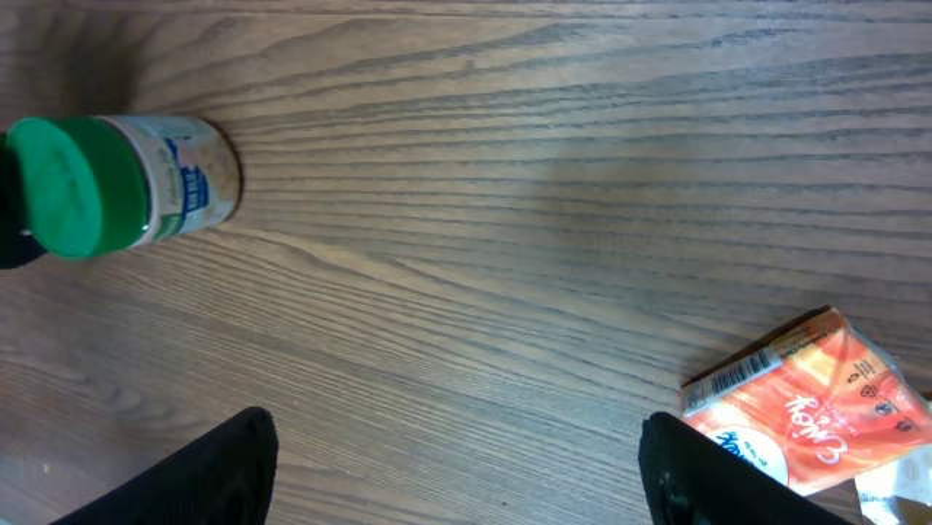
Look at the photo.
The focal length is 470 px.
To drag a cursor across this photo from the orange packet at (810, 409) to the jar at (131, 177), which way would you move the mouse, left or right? left
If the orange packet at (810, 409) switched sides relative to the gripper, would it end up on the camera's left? yes
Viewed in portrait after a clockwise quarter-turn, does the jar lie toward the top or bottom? top
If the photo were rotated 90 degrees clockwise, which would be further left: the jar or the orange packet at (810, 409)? the orange packet
